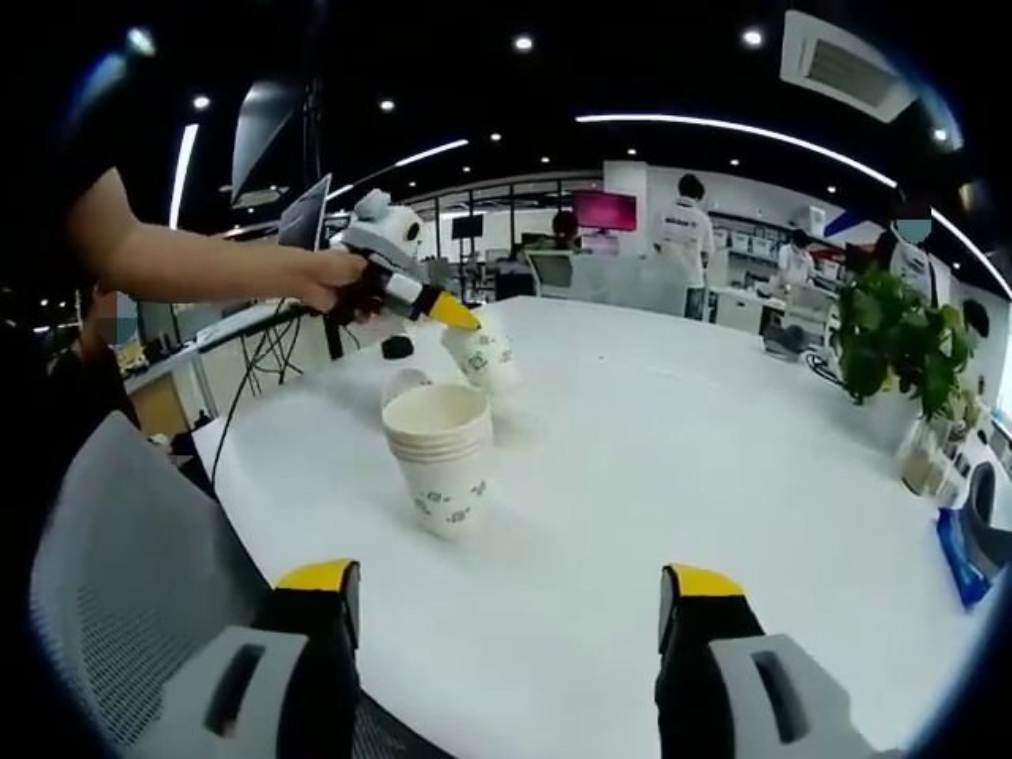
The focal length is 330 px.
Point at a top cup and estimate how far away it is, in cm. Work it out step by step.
Position in the image: (483, 351)
Edges: (471, 331), (503, 389)
Size in pixels = √((503 − 471)² + (389 − 331)²) = 66 px
Actual size ≈ 6.5 cm
Depth = focal length × actual size ÷ size in pixels = 330 × 6.5 ÷ 66 = 32.5 cm
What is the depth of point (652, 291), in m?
1.25
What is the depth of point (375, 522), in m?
0.23
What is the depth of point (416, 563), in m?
0.20
